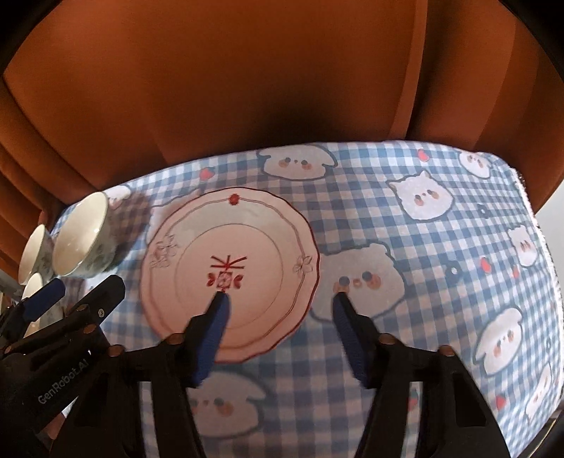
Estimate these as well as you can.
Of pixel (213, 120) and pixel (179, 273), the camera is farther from pixel (213, 120).
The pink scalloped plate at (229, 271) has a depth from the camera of 21.0 cm.
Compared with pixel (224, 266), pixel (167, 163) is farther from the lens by 10.0 cm.
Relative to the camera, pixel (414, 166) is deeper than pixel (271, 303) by 8.1 cm.
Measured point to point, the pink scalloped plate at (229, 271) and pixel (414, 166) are 29.5 cm apart.
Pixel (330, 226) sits 23.2 cm from the camera.
